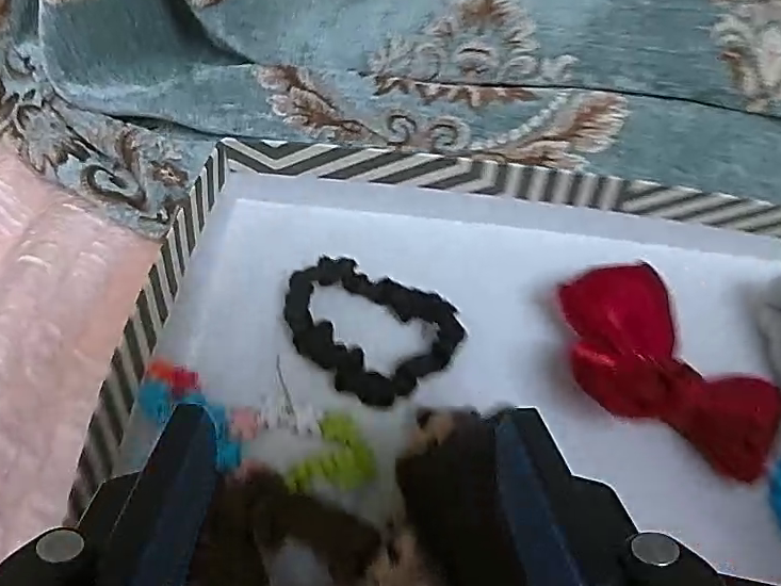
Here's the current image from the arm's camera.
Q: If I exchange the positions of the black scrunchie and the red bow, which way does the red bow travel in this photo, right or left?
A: left
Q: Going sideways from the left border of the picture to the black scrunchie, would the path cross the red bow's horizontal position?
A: no
